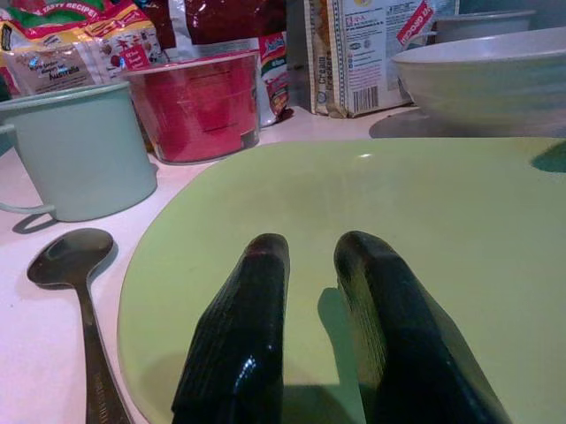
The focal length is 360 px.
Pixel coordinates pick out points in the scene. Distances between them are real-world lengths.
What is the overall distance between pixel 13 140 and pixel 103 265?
0.370 feet

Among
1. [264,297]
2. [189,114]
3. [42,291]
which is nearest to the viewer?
[264,297]

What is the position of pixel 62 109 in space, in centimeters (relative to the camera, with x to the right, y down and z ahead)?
(-13.7, -6.3, 21.7)

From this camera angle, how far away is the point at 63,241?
0.21m

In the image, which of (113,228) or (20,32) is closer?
(113,228)

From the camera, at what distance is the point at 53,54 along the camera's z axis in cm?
33.0

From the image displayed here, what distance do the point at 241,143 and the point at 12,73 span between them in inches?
8.48

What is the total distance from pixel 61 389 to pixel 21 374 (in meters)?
0.02

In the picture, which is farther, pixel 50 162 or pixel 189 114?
pixel 189 114

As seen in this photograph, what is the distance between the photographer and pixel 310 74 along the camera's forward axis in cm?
43.8

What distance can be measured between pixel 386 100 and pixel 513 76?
212mm

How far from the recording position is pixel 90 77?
35.1 cm

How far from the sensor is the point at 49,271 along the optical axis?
183mm

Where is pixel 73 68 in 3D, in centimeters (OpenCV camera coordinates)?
(-20.5, -13.8, 34.1)

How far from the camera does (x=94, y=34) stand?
36.3 centimetres

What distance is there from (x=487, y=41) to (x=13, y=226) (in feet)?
1.39

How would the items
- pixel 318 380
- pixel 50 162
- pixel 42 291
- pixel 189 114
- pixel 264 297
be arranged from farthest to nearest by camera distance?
pixel 189 114 > pixel 50 162 > pixel 42 291 > pixel 318 380 > pixel 264 297

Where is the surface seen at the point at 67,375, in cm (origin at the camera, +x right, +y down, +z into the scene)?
(-7.7, 5.8, 12.5)

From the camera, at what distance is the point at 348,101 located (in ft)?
1.30

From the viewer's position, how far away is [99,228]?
0.776 feet

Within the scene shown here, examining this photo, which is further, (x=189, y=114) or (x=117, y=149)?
(x=189, y=114)

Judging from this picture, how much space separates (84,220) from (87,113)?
0.07 meters

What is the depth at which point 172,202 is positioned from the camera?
0.753ft
